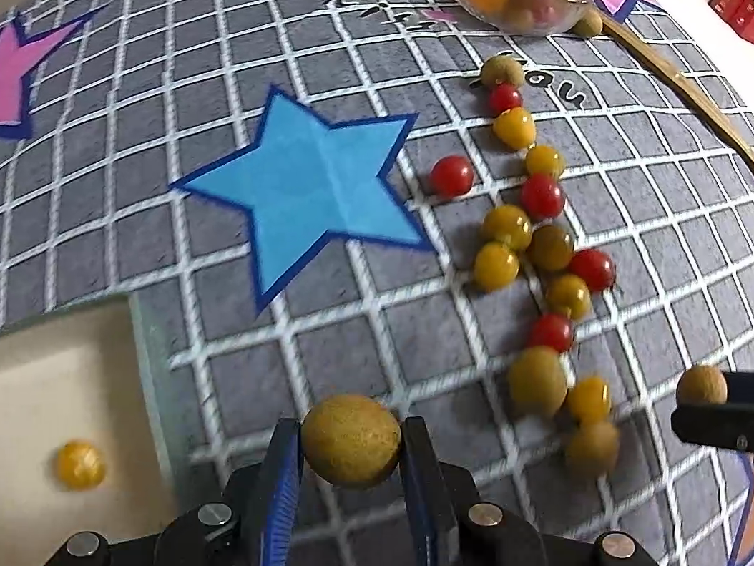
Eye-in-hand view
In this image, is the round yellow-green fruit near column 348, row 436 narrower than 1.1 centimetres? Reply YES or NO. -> NO
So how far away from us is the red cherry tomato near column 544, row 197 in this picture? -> 18.8 centimetres
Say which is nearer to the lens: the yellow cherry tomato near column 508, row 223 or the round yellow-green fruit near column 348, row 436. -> the round yellow-green fruit
